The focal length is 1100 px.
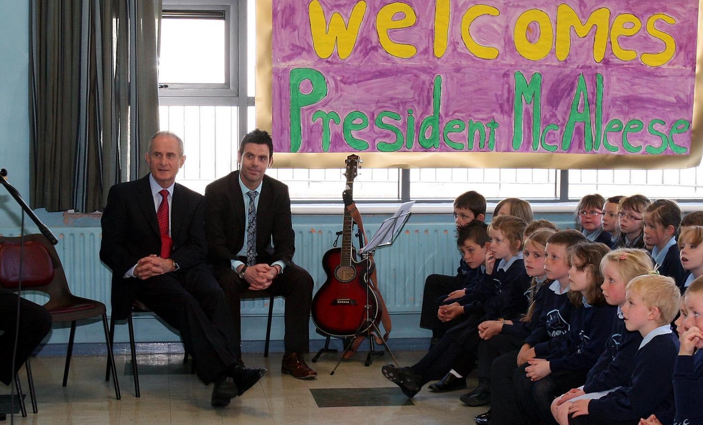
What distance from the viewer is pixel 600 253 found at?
4.10 m

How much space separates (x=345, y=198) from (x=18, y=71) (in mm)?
1942

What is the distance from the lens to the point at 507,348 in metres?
4.81

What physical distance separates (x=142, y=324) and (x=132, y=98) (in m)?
1.28

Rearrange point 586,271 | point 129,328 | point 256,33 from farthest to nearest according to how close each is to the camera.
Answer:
point 256,33
point 129,328
point 586,271

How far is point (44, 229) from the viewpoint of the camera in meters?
3.10

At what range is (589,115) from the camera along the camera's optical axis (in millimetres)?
6706

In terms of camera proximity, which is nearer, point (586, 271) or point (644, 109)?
point (586, 271)

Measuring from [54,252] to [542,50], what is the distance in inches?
120

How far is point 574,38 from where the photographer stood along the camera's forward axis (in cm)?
665

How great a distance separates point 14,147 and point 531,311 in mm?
3155

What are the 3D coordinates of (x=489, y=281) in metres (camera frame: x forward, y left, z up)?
(5.35, -0.67, -0.34)

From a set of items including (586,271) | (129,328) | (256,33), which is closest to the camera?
(586,271)

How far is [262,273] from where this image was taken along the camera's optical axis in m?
5.65

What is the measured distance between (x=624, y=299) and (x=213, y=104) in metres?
3.42

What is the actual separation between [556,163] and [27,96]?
10.2 feet

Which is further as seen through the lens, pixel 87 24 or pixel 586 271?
pixel 87 24

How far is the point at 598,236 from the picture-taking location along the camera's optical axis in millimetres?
5795

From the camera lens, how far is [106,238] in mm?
5472

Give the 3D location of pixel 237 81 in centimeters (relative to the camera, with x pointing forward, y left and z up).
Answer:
(653, 66, 76)

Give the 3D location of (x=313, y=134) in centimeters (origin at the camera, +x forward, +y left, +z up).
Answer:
(653, 22, 46)

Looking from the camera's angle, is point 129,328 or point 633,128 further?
point 633,128

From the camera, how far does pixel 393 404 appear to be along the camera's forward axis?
5.08 meters
